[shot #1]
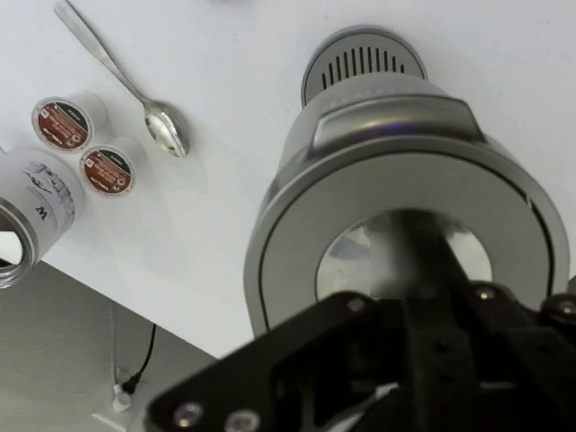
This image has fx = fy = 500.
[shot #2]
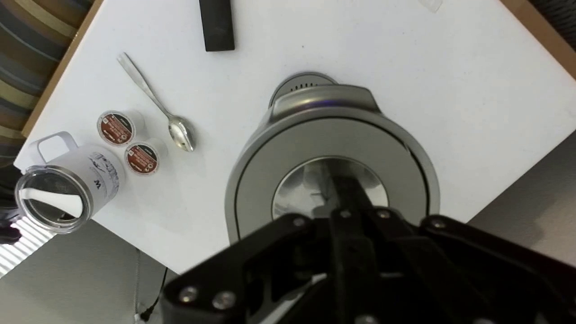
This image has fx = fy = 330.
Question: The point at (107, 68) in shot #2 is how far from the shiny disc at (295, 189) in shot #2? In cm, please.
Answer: About 39.8 cm

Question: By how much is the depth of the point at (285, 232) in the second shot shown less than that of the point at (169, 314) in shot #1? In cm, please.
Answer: 47.9 cm

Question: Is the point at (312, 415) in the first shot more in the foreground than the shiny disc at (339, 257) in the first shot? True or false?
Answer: True

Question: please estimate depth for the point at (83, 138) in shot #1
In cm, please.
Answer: About 44.5 cm

